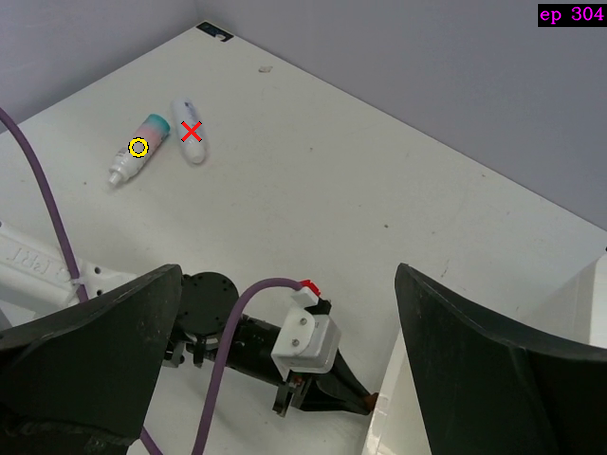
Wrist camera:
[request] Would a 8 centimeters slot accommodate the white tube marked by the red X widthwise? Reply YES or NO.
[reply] YES.
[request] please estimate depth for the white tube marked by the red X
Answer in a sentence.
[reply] It's roughly 66.4 centimeters from the lens.
